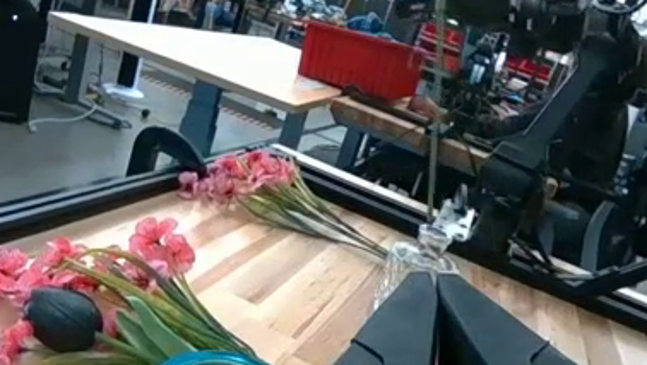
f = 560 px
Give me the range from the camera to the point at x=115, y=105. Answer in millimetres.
4129 mm
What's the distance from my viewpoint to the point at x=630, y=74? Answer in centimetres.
73.7 cm
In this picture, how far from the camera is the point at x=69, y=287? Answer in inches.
15.0 in
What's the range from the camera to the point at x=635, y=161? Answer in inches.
72.3 in
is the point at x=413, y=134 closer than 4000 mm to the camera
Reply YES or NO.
YES
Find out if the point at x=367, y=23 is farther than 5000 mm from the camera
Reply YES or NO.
NO
